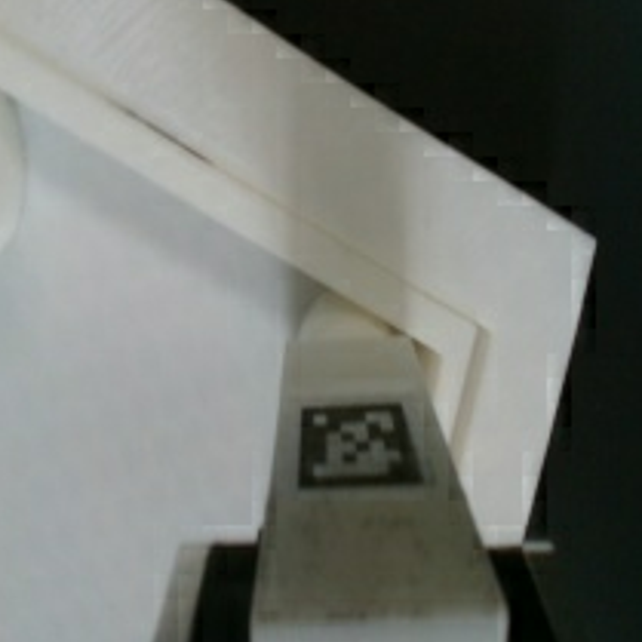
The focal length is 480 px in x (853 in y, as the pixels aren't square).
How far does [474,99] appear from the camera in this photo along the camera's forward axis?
0.139 m

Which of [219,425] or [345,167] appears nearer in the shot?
[345,167]

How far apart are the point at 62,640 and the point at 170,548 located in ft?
0.136

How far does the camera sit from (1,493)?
0.511ft

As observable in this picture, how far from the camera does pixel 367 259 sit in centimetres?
11.9

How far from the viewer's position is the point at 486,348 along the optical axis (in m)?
0.121

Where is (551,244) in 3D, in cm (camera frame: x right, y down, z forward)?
(5.6, -1.0, 11.7)

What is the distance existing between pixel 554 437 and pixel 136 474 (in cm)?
13.2

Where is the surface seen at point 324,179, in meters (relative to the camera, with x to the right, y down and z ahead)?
(0.001, -0.019, 0.116)

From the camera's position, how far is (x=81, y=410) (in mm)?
151

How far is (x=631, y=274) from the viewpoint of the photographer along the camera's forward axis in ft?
0.476

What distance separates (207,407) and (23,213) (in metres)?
0.061

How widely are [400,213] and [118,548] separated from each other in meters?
0.109

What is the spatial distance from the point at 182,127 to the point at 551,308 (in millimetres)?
92

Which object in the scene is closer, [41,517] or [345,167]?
[345,167]

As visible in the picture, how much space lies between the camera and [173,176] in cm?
11.6

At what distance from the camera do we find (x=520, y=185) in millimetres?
142

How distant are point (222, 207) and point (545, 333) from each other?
0.081 m

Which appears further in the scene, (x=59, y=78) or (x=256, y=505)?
(x=256, y=505)

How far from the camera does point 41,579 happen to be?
0.523ft

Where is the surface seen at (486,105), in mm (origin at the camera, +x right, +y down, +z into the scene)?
(48, -35, 139)
